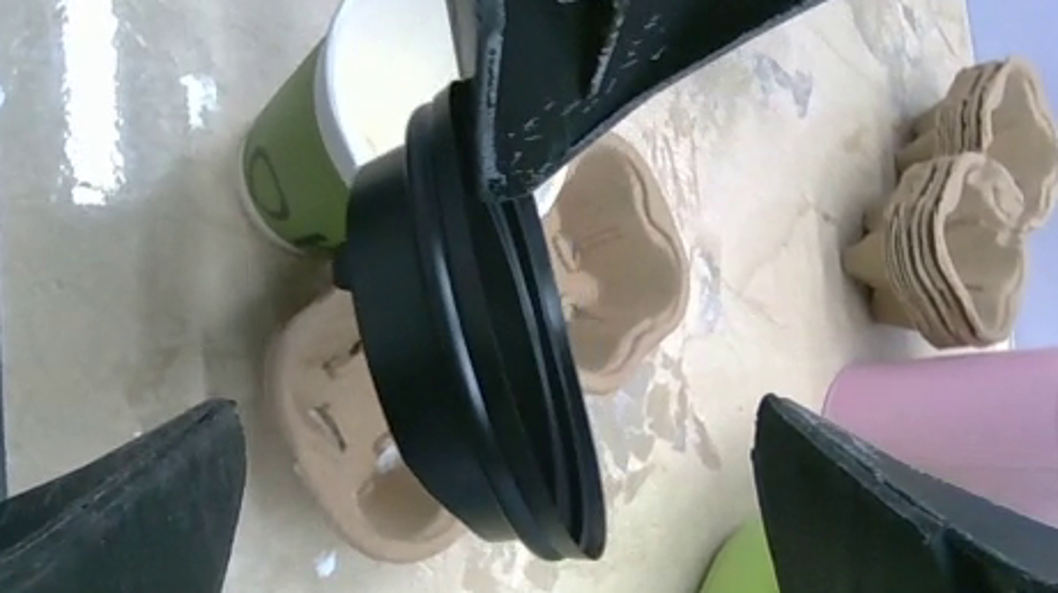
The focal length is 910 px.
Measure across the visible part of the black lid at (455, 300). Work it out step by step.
Physical span ≈ 10.1 cm
Edge pixels: (401, 149), (549, 557)
Apparent span = √((549 − 401)² + (557 − 149)²) = 434 px
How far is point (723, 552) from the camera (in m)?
0.466
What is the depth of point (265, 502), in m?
0.336
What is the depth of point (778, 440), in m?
0.134
